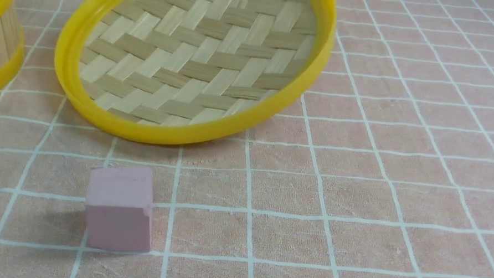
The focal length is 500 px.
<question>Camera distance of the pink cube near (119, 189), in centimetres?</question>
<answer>27.2 centimetres</answer>
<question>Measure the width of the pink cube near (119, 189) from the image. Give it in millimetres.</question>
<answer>35 millimetres</answer>
